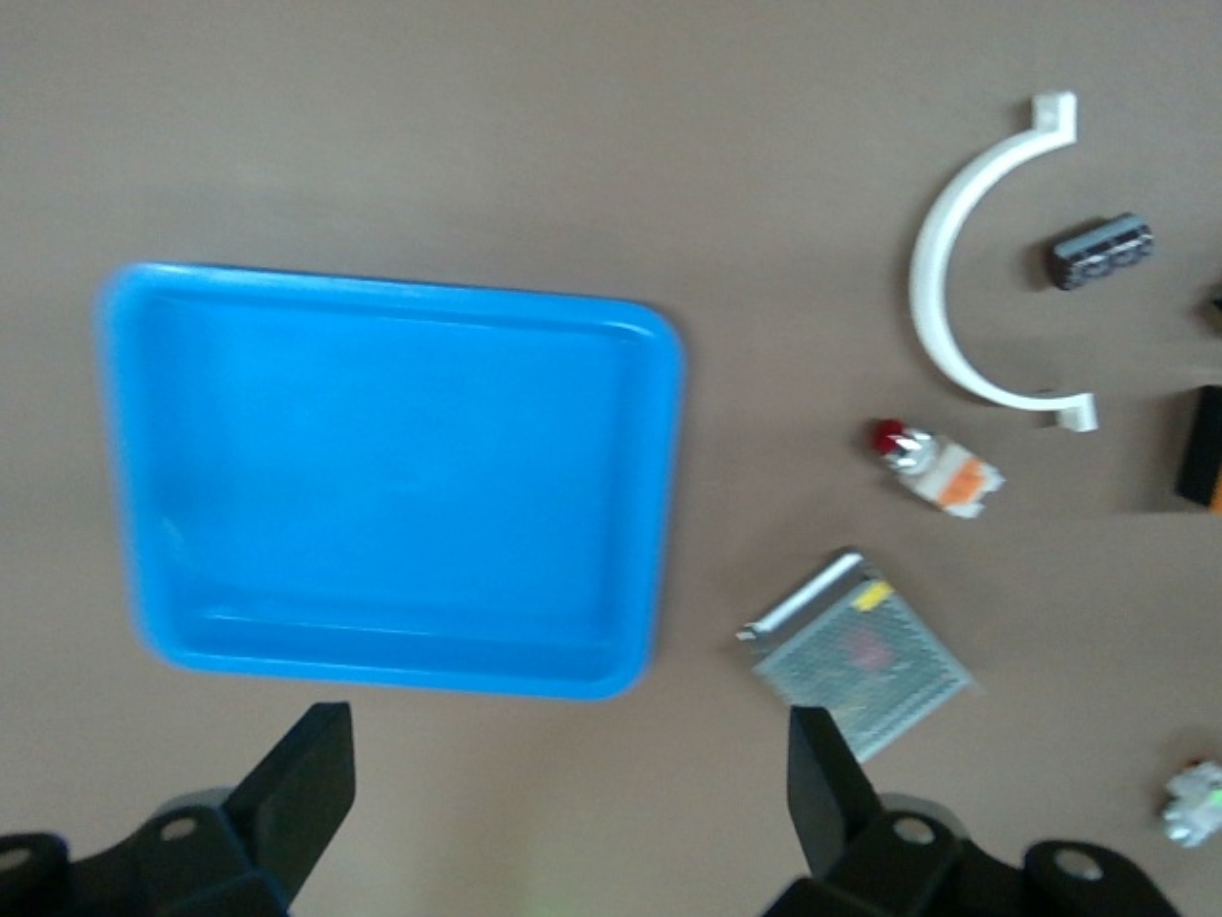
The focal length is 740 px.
Question: Judging by the image, how wide do you think the shallow blue plastic tray is? (in mm)
Answer: 340

